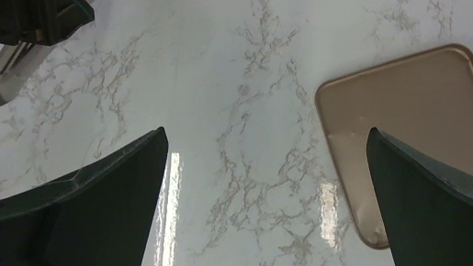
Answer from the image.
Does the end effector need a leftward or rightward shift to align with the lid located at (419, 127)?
right
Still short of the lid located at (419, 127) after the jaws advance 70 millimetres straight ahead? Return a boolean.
true
